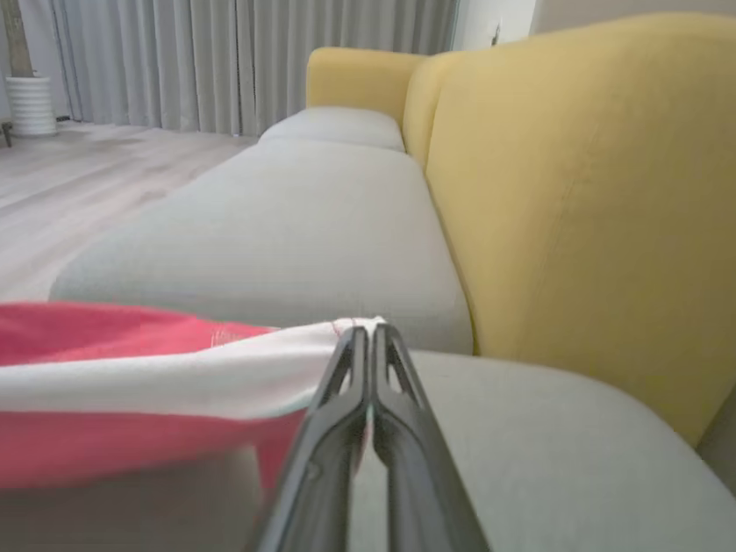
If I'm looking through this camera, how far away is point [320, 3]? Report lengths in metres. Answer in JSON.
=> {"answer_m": 3.158}
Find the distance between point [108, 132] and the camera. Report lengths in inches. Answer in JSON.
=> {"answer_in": 123.7}
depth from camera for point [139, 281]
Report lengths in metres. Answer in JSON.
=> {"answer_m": 0.533}
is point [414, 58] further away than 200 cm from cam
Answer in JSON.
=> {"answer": true}
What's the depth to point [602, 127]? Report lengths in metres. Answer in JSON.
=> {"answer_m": 0.416}
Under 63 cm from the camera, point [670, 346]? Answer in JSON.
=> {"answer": true}
